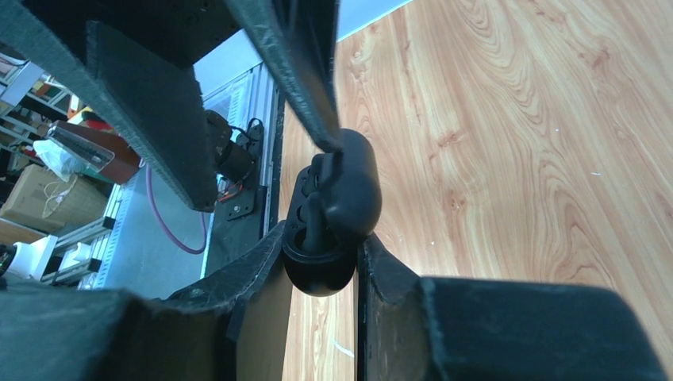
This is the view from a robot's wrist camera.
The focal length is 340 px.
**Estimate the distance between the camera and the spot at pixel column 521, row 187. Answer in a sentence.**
It's about 367 mm away.

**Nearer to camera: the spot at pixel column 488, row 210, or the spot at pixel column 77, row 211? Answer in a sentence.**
The nearer one is the spot at pixel column 488, row 210.

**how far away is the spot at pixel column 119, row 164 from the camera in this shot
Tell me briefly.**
Looks like 907 mm.

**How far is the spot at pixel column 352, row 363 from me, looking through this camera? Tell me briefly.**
Looks like 383 mm.

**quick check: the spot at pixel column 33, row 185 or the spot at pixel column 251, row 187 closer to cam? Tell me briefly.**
the spot at pixel column 251, row 187

